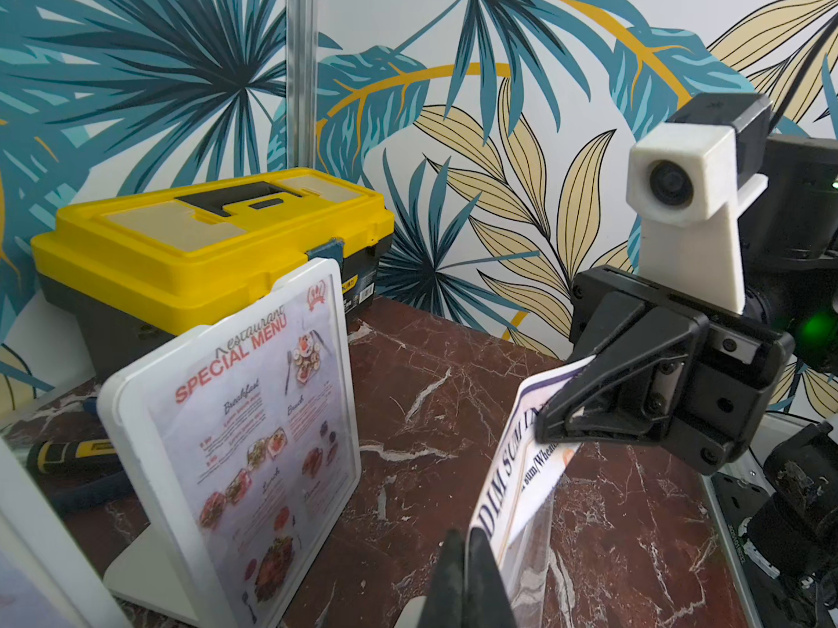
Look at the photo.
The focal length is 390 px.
Prompt: What is the fingertip distance to the screwdriver @ column 71, row 459? Give it in mm.
Response: 400

